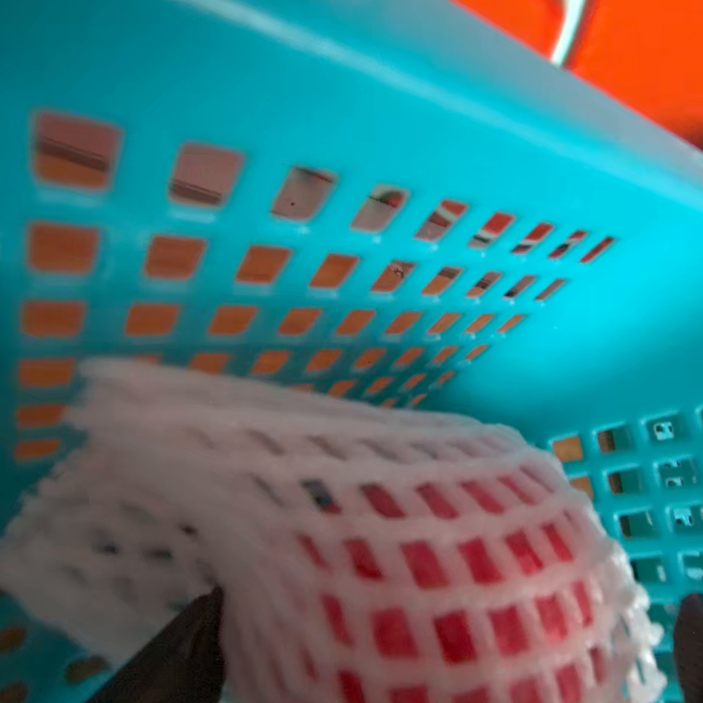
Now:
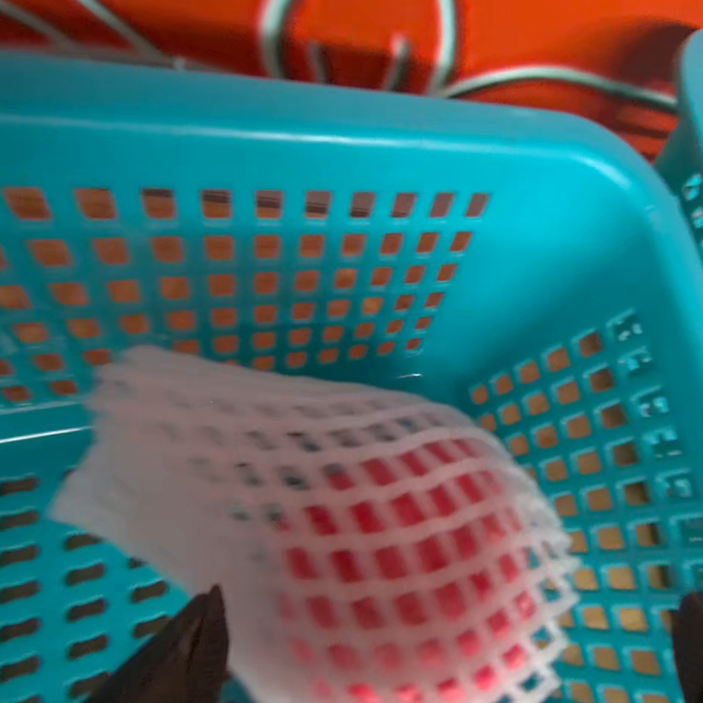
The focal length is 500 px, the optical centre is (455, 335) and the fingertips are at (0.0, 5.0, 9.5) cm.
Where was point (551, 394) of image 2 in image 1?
[599, 480]
